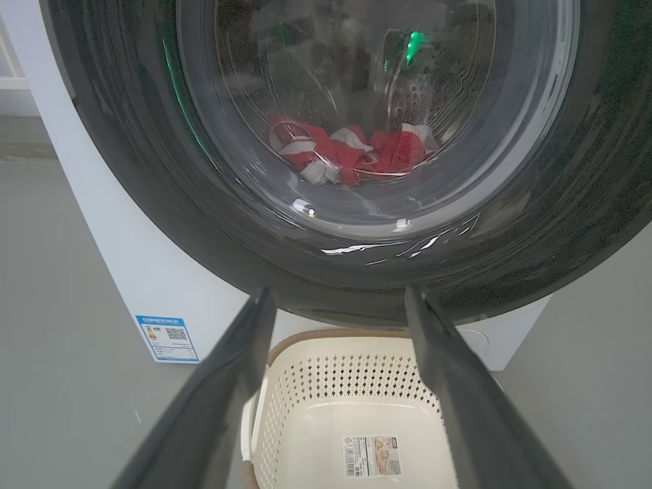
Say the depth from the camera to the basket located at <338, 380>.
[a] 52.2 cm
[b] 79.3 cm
a
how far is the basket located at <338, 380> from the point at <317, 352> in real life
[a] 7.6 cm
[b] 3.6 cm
a
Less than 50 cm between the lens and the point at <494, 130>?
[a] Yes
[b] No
a
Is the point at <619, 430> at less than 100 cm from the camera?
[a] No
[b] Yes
b
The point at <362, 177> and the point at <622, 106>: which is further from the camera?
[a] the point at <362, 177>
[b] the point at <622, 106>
a
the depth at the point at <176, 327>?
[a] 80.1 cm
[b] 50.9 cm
b
